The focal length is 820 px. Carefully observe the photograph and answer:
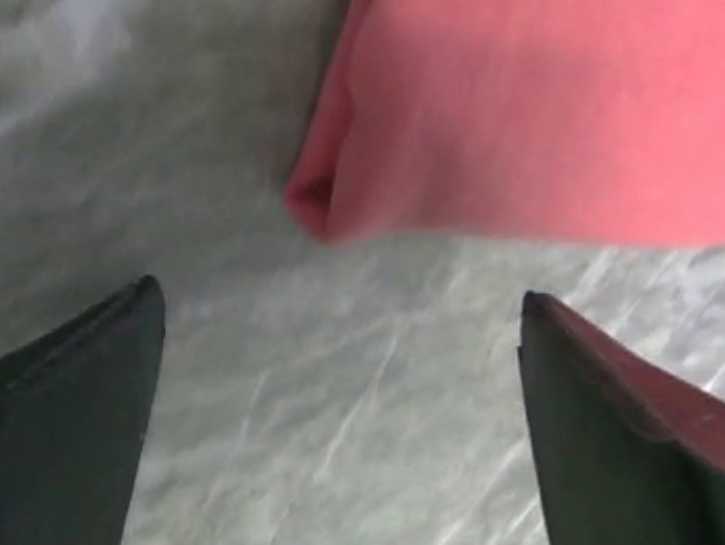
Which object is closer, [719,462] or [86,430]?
[719,462]

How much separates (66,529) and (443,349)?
0.117 metres

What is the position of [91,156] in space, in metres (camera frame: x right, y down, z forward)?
(-0.044, -0.019, 0.133)

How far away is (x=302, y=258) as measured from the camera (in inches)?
6.61

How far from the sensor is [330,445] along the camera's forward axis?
0.206m

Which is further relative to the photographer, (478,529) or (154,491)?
(478,529)

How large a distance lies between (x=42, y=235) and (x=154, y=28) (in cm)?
4.0

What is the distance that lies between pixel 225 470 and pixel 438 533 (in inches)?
3.61

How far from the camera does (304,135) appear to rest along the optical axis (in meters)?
0.151

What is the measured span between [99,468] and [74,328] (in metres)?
0.020

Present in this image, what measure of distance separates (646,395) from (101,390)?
7.3 cm

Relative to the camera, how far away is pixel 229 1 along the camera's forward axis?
0.425ft

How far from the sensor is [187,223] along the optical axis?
0.490ft

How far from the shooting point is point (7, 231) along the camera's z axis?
5.25 inches

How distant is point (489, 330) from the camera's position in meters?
0.213

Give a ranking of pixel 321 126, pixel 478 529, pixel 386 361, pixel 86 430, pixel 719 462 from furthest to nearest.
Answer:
1. pixel 478 529
2. pixel 386 361
3. pixel 321 126
4. pixel 86 430
5. pixel 719 462

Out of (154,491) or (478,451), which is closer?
(154,491)

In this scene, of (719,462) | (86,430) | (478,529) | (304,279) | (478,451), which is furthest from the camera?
(478,529)

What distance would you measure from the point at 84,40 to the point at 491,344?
0.133 metres

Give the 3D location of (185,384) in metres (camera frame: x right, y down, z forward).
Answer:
(-0.036, 0.023, 0.171)

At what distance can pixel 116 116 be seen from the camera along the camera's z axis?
0.430 ft

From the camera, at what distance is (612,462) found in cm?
9.2

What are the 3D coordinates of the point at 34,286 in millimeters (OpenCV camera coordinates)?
(-56, 2, 141)
